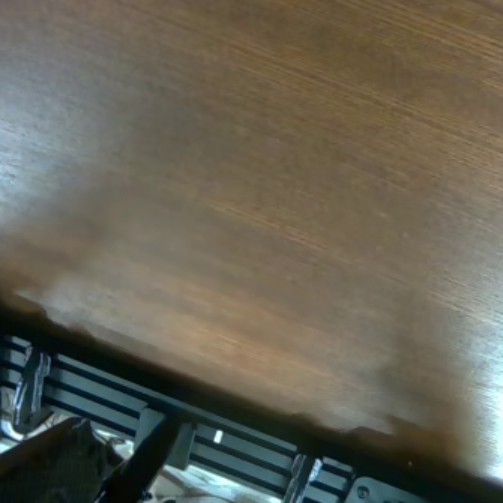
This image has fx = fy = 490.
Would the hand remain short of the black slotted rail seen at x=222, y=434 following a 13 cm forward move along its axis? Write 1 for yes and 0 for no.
1
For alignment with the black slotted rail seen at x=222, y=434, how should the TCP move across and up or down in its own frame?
8.1 cm left / 20.9 cm down
